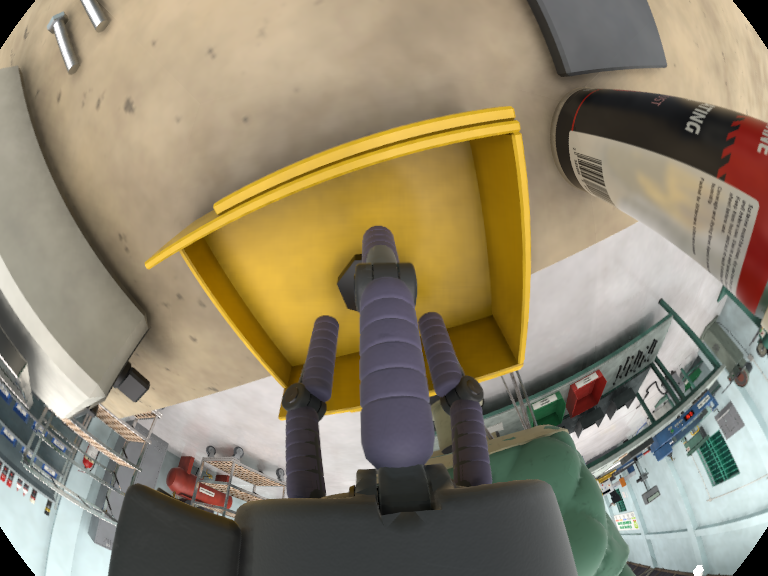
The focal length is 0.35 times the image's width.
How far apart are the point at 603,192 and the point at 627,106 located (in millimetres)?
45

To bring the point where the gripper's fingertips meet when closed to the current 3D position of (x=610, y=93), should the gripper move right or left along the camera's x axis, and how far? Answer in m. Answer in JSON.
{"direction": "right", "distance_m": 0.107}

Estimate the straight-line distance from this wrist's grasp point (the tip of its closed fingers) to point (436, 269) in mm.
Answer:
46

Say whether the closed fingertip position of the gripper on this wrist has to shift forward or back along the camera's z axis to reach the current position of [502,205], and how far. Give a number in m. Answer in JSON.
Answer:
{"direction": "back", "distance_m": 0.026}

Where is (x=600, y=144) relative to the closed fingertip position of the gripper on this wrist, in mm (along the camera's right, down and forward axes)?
(96, -73, -51)

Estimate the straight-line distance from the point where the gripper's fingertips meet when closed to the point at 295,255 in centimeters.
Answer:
5.6

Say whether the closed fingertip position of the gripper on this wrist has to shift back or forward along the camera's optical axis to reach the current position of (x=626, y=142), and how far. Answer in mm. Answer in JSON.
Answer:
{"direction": "back", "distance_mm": 66}

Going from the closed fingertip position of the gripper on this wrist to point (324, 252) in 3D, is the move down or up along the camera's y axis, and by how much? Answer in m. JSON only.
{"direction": "up", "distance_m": 0.031}

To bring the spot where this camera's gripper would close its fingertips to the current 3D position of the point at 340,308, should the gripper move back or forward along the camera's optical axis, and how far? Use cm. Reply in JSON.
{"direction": "forward", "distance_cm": 3.5}

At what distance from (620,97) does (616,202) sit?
0.050 metres

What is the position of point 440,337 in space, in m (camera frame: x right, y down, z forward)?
(0.028, 0.024, 0.130)

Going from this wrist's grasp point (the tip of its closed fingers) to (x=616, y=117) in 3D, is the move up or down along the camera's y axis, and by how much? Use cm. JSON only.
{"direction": "up", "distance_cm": 8.2}

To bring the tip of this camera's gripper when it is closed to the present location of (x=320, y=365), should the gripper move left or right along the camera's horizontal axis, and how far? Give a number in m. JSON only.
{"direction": "left", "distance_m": 0.026}

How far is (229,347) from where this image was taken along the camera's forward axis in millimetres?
188

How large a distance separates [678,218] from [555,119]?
85 millimetres

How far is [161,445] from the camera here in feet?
7.553

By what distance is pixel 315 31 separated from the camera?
3.22 inches

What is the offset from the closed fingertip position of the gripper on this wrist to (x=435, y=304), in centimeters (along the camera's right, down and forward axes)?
(3.4, -0.1, 3.8)

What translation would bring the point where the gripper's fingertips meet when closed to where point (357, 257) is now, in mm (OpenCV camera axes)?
(-11, -27, 9)

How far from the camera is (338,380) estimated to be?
173 mm
